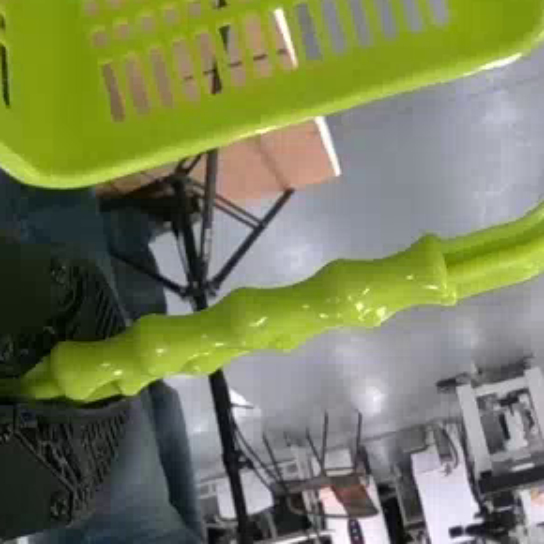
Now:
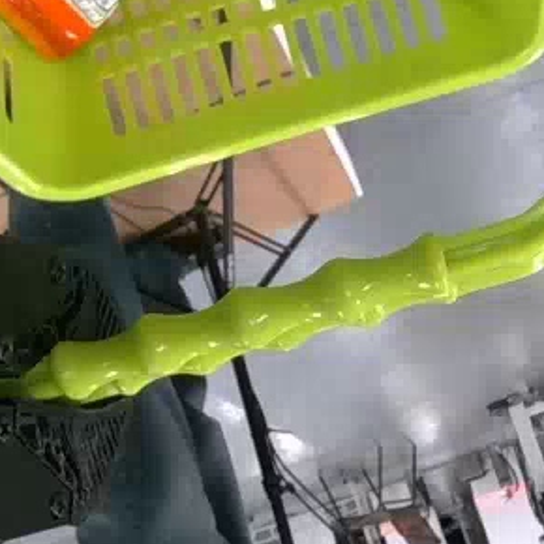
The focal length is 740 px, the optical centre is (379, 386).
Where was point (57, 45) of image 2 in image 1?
moved
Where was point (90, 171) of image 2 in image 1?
moved
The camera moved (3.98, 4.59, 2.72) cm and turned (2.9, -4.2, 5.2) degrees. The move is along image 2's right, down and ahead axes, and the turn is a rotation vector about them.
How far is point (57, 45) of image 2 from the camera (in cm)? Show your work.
Same point in image 1: it moved, so can't triangulate
Depth ~ 38.2 cm
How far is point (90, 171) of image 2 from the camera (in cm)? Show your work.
Same point in image 1: it moved, so can't triangulate
Depth ~ 39.7 cm
